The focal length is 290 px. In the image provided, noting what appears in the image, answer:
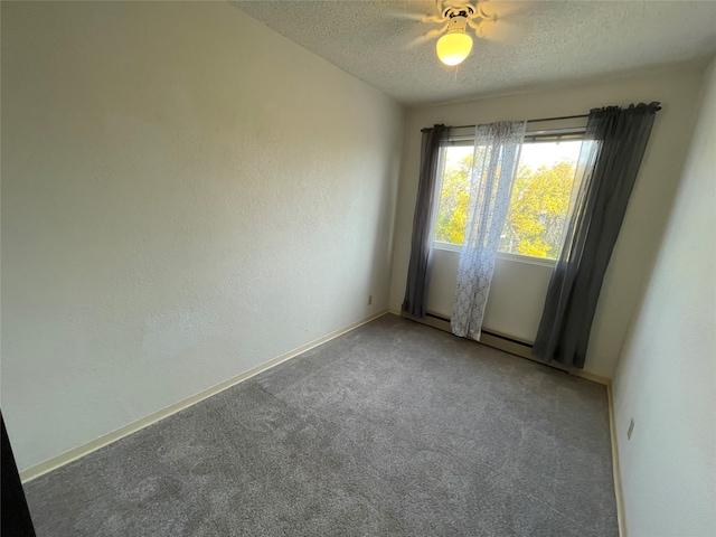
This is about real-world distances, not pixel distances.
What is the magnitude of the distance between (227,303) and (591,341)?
2978 millimetres

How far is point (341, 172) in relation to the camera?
2615 mm

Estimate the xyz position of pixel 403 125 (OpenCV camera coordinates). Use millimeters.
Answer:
(503, -1583, 3242)

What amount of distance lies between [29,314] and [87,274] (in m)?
0.25

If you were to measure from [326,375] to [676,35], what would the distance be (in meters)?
3.03

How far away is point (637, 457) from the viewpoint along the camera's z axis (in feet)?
4.58

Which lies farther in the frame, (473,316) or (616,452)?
(473,316)

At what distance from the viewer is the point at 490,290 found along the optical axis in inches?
117

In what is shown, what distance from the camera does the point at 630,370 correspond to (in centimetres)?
193

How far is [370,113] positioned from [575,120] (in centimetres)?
173

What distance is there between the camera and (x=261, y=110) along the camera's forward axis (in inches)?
75.8

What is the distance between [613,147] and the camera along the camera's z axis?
2.22 m

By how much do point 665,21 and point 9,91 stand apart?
3.01 metres

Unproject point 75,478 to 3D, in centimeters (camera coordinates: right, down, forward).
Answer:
(-133, 99, 138)

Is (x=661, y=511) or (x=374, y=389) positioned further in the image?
(x=374, y=389)

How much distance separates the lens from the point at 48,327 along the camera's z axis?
4.38 ft

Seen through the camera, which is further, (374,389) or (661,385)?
(374,389)

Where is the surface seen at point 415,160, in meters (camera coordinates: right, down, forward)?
(0.65, -1.22, 3.30)

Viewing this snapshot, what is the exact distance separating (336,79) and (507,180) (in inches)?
68.8

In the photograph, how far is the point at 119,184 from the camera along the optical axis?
4.70 ft

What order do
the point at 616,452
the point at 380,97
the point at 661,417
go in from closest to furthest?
the point at 661,417 → the point at 616,452 → the point at 380,97

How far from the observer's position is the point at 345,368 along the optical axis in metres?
2.44

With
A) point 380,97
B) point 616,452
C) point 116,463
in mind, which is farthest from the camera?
point 380,97
